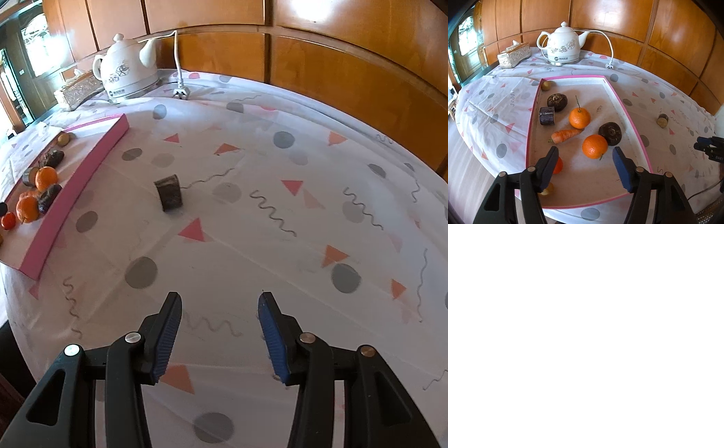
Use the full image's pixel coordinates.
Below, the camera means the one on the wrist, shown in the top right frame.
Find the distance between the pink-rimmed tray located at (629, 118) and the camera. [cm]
20.0
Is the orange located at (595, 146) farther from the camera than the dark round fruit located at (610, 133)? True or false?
False
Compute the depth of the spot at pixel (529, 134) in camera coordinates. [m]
0.160
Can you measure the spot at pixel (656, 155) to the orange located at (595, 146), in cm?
14.9
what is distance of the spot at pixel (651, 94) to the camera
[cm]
34.0
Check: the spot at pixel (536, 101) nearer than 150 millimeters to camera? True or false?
False
